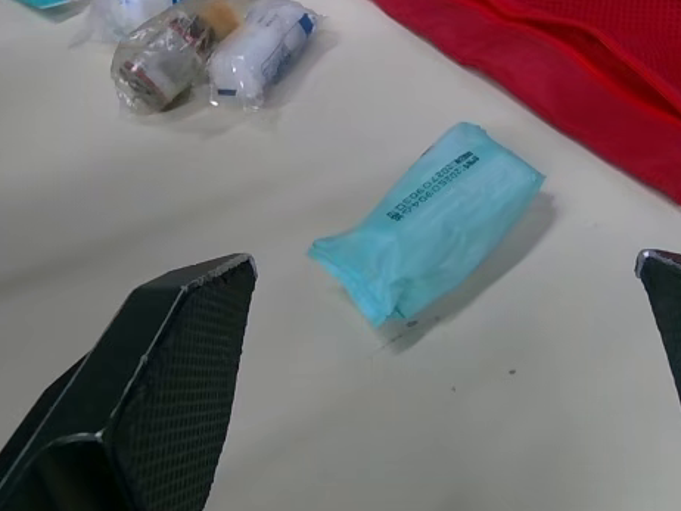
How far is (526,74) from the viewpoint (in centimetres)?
27.2

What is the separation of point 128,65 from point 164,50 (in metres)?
0.02

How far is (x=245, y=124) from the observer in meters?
0.27

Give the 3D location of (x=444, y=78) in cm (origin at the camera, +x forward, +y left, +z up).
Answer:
(28.6, -5.3, 9.0)

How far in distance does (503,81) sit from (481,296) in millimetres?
127

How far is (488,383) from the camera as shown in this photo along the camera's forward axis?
18.0 cm

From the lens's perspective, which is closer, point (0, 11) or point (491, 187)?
point (491, 187)

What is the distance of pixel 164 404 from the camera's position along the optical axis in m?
0.07

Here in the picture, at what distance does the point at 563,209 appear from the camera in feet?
0.74

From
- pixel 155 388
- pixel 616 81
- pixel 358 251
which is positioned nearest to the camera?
pixel 155 388

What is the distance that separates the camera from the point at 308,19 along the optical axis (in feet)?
0.99

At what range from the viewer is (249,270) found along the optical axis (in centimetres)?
10.2

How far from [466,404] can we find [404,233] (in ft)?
0.20

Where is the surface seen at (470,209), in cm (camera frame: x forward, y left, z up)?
(20.0, -4.6, 1.6)

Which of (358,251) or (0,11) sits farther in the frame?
(0,11)

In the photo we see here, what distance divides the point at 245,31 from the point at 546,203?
0.17 meters

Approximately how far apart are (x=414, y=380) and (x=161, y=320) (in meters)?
0.13

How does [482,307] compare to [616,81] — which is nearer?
[482,307]

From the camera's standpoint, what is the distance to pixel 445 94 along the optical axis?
27.7cm

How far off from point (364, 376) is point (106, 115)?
18.4 cm

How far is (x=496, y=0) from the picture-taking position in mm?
314

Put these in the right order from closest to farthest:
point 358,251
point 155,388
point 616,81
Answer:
point 155,388, point 358,251, point 616,81

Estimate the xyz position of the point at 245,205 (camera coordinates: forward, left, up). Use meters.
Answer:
(0.238, 0.038, 0.021)
